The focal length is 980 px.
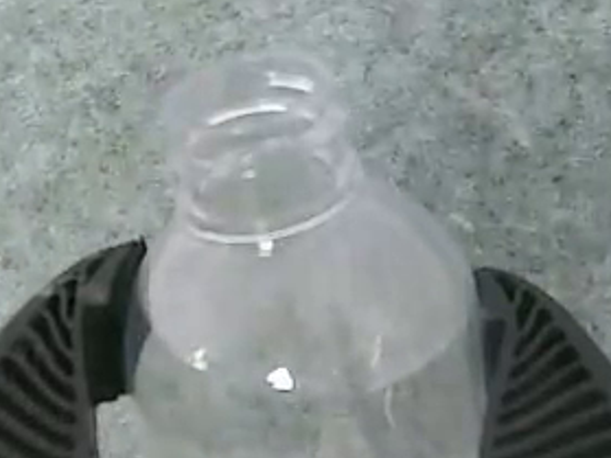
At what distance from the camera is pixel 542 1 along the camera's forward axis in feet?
0.886

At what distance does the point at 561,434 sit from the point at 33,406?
55mm

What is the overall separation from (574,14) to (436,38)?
0.039 meters

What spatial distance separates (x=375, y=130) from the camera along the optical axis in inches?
10.45

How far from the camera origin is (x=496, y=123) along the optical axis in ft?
0.849

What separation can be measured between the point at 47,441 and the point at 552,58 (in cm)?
19.6

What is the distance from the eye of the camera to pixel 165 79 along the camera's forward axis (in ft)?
0.937

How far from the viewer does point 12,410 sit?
106mm

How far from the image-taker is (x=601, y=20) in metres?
0.265

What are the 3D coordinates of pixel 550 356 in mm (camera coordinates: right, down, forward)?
(28, 14, 113)

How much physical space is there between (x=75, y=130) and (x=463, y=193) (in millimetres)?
113

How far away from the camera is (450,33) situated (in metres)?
0.272

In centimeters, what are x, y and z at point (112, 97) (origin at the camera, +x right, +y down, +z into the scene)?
(-5.6, -3.8, 28.7)

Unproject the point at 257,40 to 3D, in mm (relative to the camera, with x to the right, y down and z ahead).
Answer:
(-14, -55, 284)

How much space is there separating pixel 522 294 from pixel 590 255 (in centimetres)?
12.4

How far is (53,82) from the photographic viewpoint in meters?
0.294

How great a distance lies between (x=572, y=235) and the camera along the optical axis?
244 mm
